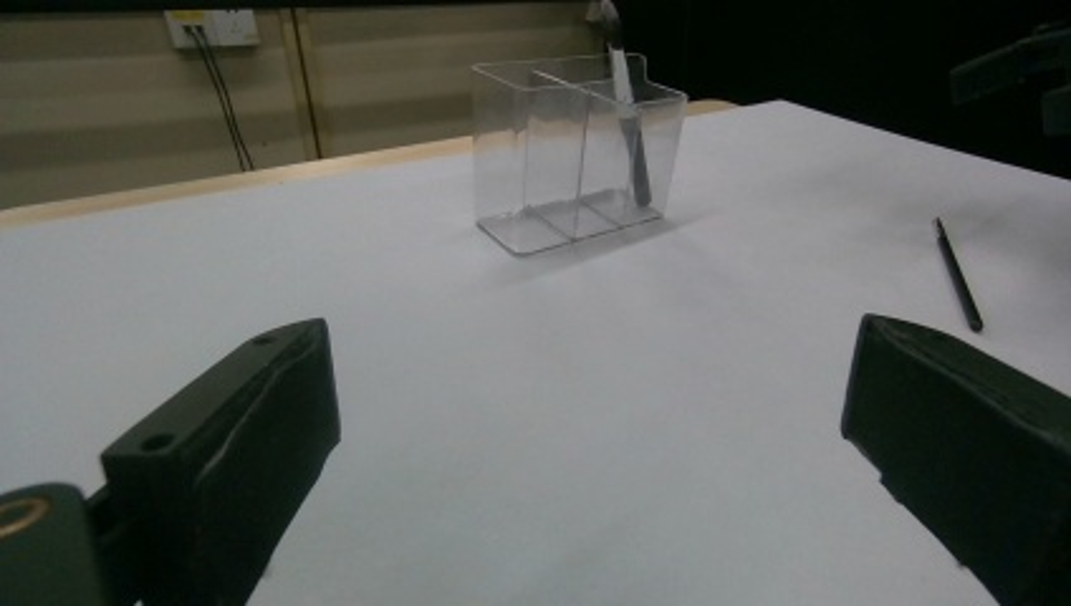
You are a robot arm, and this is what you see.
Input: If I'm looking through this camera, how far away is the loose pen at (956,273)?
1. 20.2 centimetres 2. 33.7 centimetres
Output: 2. 33.7 centimetres
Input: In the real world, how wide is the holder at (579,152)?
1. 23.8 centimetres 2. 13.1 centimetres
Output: 2. 13.1 centimetres
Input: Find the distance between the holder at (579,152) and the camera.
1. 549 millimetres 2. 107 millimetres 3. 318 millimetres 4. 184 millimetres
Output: 3. 318 millimetres
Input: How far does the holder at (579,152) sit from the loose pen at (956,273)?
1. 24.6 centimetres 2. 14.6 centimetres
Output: 1. 24.6 centimetres
